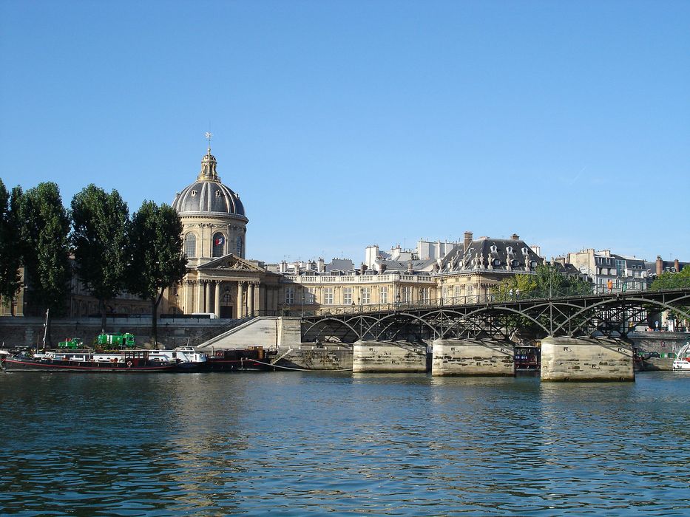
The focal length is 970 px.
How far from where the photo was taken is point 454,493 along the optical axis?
25.6 metres

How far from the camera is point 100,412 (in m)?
43.8

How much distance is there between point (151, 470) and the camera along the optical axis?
28.7 meters

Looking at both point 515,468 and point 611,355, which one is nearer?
point 515,468

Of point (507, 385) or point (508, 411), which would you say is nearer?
point (508, 411)

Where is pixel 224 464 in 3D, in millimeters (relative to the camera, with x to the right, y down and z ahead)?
(-3725, 6365, 29969)

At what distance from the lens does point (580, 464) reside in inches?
1191

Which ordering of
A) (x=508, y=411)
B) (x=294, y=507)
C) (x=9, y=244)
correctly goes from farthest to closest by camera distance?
(x=9, y=244), (x=508, y=411), (x=294, y=507)

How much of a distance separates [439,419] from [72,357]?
43.3m

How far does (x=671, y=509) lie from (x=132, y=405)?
1184 inches

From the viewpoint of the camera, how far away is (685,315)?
5609 centimetres

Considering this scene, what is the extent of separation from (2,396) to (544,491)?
3440 cm

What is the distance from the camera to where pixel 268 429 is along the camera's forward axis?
126 ft

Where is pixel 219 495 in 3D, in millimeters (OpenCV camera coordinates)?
(-3271, 6168, 25234)

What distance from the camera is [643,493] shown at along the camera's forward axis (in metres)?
25.8

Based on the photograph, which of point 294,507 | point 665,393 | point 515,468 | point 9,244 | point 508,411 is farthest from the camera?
point 9,244

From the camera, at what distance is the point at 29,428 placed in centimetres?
3756

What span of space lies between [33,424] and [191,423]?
247 inches

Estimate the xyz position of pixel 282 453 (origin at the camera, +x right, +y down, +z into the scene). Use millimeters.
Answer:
(-2054, 6467, 32062)

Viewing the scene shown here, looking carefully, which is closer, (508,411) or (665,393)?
(508,411)

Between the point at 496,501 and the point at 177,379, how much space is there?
153 feet

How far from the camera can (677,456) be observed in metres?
32.0

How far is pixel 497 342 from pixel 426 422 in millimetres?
36596
